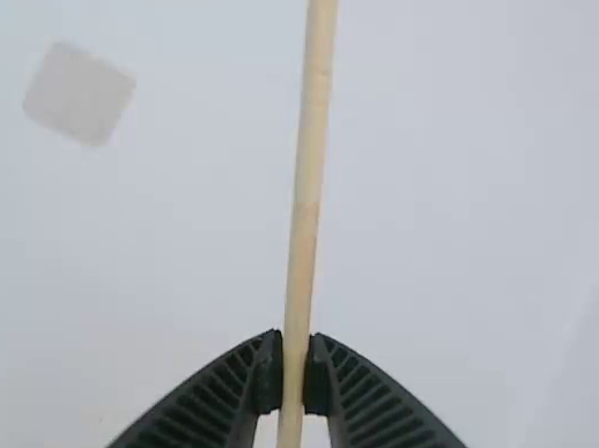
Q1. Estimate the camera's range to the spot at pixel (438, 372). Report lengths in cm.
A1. 42.0 cm

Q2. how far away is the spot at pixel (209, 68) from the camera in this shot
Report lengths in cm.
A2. 34.0 cm

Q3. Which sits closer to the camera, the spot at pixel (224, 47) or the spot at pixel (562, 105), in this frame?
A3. The spot at pixel (224, 47)

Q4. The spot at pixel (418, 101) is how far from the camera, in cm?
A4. 38.1 cm

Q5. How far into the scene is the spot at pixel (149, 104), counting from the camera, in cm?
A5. 33.8 cm

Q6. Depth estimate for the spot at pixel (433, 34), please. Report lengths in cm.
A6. 37.5 cm

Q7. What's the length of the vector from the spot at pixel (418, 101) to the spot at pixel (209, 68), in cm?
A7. 14.9 cm

